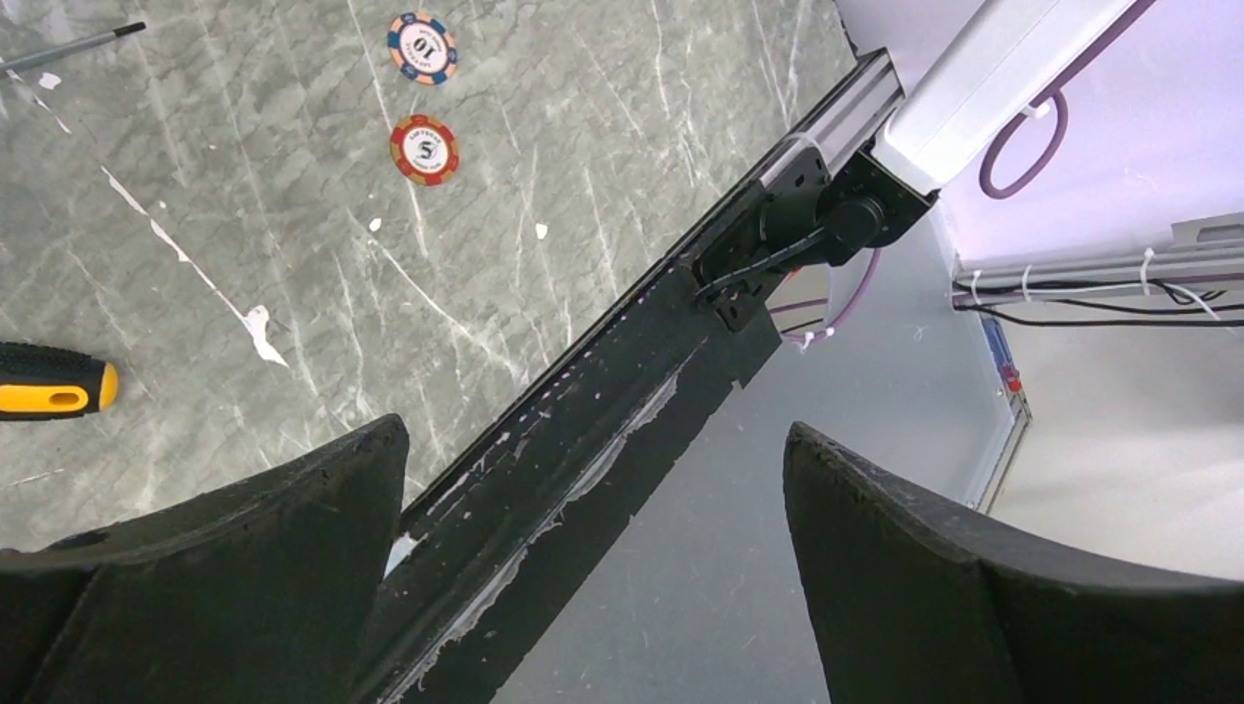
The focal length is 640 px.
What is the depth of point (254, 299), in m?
0.31
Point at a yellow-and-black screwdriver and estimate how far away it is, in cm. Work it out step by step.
Position in the image: (57, 385)
Edge pixels: (59, 349), (59, 418)
Span in pixels = 418 - 349 = 69 px
Real span: about 2.8 cm
Distance = focal length * real span / span in pixels = 640 * 2.8 / 69 = 26.0 cm
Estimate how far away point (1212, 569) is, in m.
1.06
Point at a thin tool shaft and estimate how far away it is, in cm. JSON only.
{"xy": [79, 44], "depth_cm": 27.2}
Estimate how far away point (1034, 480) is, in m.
1.10
